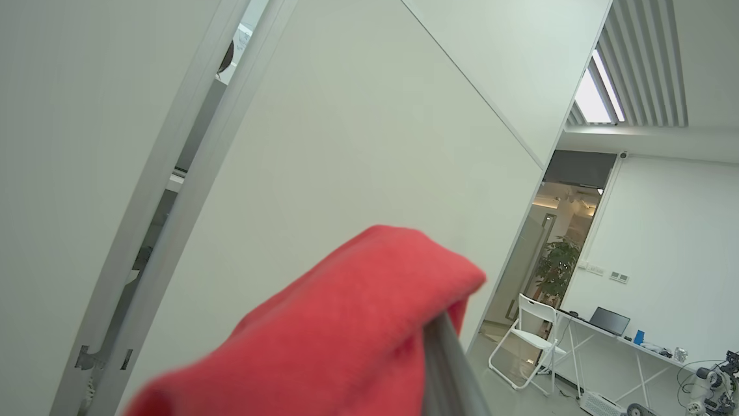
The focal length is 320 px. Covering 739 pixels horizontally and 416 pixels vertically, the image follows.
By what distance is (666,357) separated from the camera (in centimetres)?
248.1

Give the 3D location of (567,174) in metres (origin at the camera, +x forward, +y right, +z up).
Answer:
(3.784, 2.428, 0.414)

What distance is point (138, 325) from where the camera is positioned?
486 mm

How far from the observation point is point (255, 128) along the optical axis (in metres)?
0.523

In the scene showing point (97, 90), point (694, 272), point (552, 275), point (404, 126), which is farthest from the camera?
point (552, 275)

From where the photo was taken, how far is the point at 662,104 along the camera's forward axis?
254.7cm

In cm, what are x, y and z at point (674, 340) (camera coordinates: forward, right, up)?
(252.6, 263.7, -114.1)

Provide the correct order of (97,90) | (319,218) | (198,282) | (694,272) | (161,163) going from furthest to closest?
(694,272) > (319,218) > (198,282) > (161,163) > (97,90)

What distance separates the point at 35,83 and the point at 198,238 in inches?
10.62

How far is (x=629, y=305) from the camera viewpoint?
286.2 centimetres

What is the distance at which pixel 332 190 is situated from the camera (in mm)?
629

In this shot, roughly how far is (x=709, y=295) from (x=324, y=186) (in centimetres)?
357.7

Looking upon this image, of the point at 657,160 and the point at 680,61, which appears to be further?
the point at 657,160

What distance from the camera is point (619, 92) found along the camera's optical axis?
2709mm

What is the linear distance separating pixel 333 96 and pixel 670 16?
2.580m

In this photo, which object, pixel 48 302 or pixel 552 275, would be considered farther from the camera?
pixel 552 275

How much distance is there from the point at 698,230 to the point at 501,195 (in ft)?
9.977

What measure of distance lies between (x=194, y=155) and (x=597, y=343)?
12.179 ft

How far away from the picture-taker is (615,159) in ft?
11.157

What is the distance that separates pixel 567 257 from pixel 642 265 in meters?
0.742

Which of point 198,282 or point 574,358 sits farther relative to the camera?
point 574,358

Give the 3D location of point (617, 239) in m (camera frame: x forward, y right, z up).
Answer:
(3.132, 2.554, -0.329)

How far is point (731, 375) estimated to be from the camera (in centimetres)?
166.8
